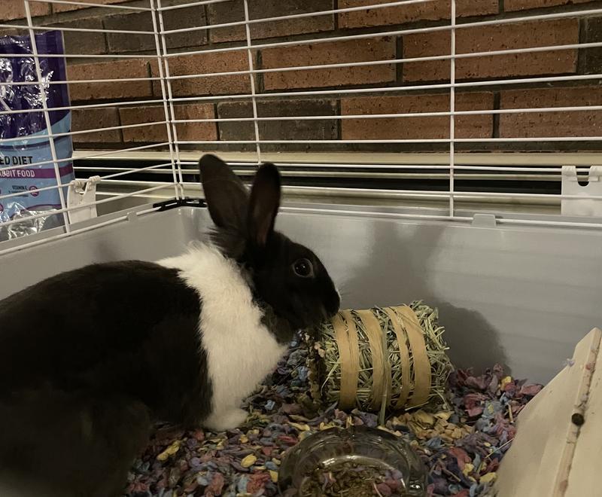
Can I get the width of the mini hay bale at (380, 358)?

9.5 cm

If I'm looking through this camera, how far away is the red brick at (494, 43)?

95.6 cm

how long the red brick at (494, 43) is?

18.7 cm

